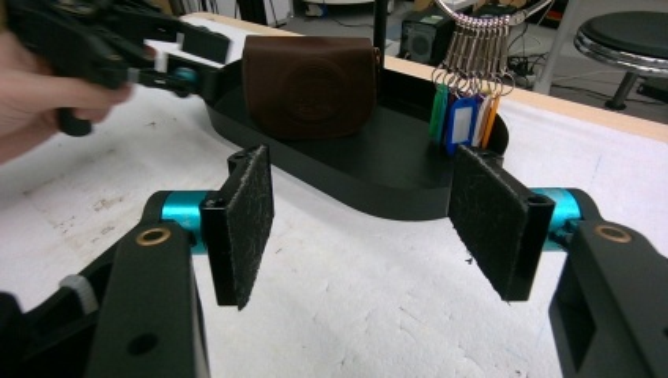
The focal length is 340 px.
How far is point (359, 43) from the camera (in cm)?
26.4
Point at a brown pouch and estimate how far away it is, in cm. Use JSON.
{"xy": [309, 74], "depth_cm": 26.7}
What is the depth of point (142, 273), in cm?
6.0
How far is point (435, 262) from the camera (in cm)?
21.0
